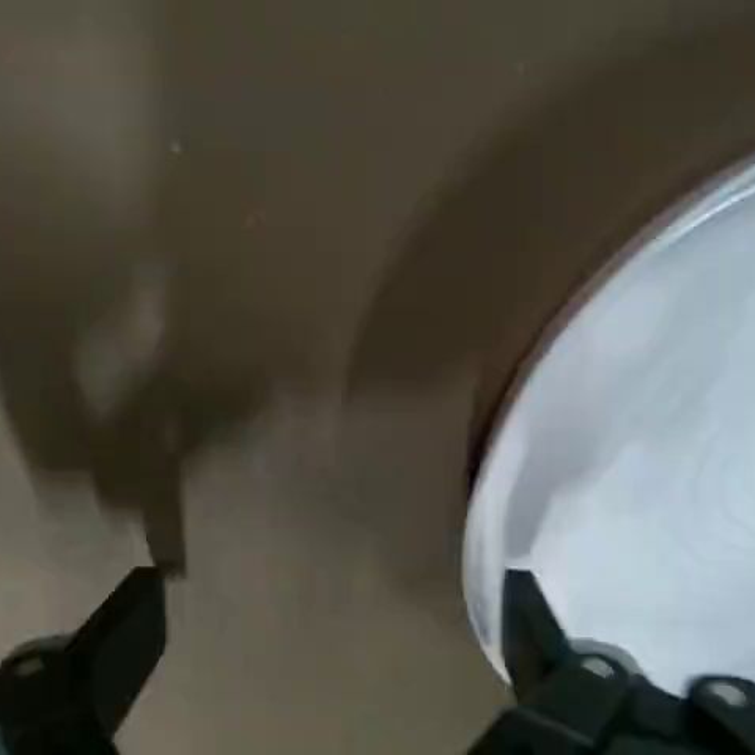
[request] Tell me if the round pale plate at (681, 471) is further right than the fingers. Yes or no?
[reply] Yes
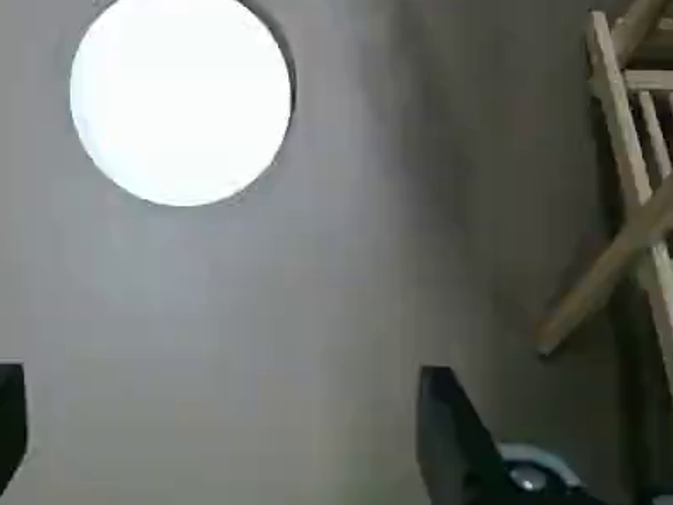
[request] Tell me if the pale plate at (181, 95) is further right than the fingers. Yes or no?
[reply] No
